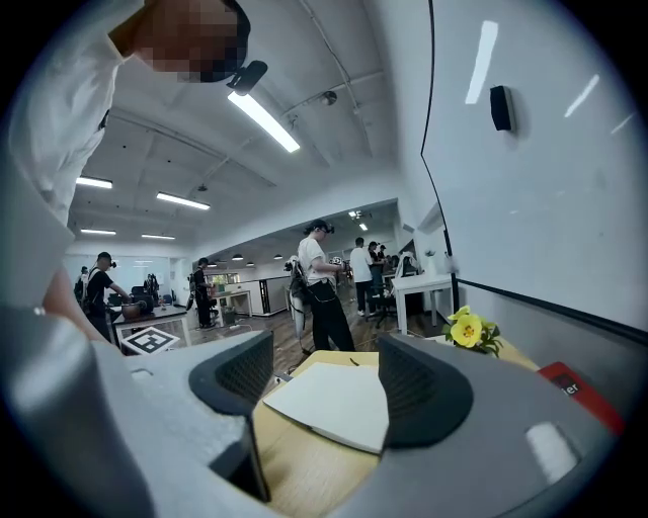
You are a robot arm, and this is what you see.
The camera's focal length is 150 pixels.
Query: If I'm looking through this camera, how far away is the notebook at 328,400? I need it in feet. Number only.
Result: 0.8
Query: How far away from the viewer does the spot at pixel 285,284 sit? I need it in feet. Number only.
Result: 15.0
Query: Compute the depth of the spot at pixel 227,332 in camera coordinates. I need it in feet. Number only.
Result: 9.2
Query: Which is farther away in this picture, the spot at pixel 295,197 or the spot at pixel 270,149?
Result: spot at pixel 295,197
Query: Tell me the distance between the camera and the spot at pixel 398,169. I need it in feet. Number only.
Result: 8.1
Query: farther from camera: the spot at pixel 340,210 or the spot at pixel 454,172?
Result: spot at pixel 340,210
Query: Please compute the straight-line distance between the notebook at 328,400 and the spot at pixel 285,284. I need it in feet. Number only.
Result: 14.8
